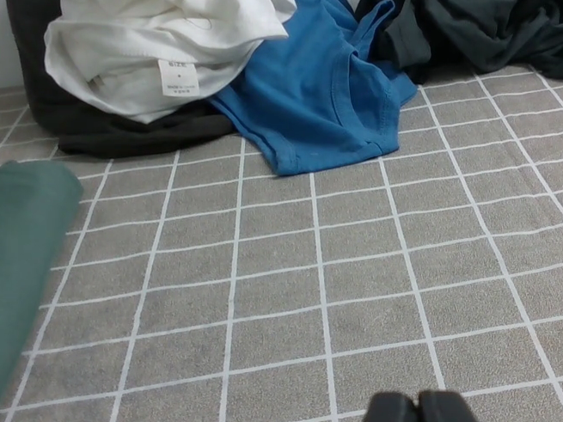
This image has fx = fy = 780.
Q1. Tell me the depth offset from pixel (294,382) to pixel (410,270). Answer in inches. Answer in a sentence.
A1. Behind pixel (294,382), at a greater camera distance, sits pixel (410,270), by 2.5 inches.

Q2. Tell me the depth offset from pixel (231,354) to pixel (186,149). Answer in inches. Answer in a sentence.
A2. Behind pixel (231,354), at a greater camera distance, sits pixel (186,149), by 8.8 inches.

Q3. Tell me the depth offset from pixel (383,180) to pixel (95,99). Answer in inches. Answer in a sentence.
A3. Behind pixel (383,180), at a greater camera distance, sits pixel (95,99), by 3.8 inches.

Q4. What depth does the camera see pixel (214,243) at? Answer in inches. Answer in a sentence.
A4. Measured from the camera, pixel (214,243) is 18.9 inches away.

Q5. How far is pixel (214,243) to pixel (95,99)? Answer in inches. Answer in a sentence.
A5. The distance separating pixel (214,243) and pixel (95,99) is roughly 7.6 inches.

